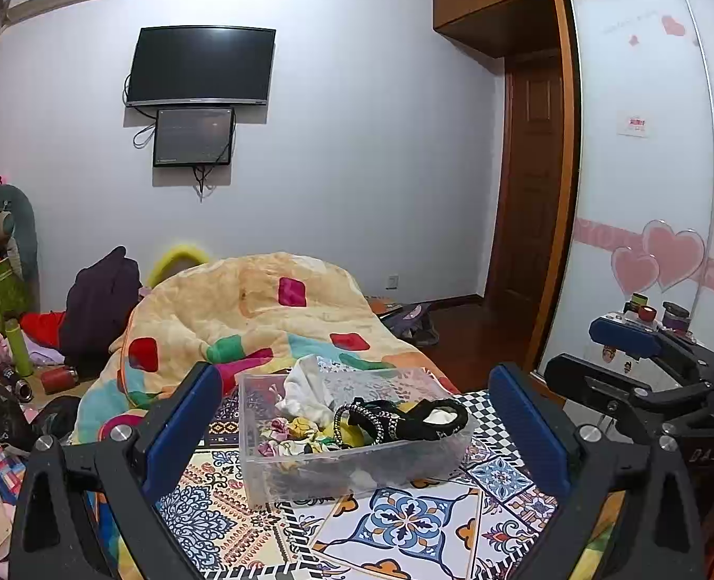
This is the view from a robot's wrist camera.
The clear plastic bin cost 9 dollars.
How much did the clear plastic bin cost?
9 dollars
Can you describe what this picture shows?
Gripper jaws are in front of a clear plastic bin of cloth items and hair bands, with a colorful quilt behind it and two screens mounted on the wall.
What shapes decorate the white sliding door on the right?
Pink hearts
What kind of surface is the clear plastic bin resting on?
A patterned, tile-print cloth
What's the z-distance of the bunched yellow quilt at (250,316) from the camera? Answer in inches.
32.7 in.
